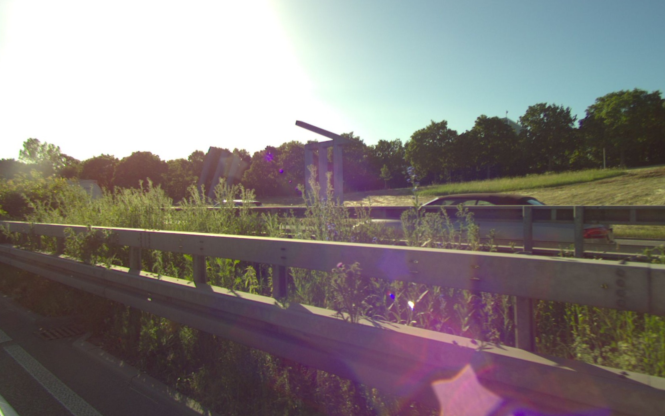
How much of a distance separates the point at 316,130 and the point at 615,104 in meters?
47.1

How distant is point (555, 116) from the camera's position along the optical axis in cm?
7616

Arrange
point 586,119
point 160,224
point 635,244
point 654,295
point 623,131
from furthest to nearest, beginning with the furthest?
point 586,119, point 623,131, point 160,224, point 635,244, point 654,295

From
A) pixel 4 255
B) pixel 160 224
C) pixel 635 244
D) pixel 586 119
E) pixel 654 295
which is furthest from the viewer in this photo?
pixel 586 119

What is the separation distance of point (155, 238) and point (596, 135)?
78122 millimetres

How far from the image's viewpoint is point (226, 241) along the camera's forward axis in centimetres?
566

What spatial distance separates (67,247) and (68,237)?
55 centimetres

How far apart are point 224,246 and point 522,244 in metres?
3.87

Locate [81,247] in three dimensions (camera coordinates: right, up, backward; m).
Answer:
(-3.79, -0.58, -5.83)

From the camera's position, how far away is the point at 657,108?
6321 centimetres

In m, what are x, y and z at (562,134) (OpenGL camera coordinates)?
(41.44, 13.00, -74.94)

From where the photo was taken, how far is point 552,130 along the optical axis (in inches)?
2926

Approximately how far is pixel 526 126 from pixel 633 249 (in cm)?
8151

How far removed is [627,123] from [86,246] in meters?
77.1

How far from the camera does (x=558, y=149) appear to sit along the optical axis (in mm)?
74197

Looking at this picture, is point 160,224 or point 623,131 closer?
point 160,224

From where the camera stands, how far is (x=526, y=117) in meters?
78.6

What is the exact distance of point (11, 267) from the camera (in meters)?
7.84

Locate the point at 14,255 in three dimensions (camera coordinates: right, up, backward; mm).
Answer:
(-5195, -751, -6244)

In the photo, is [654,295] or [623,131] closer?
[654,295]

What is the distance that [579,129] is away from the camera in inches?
2818

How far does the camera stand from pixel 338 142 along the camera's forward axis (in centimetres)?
5972

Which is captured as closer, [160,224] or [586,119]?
[160,224]
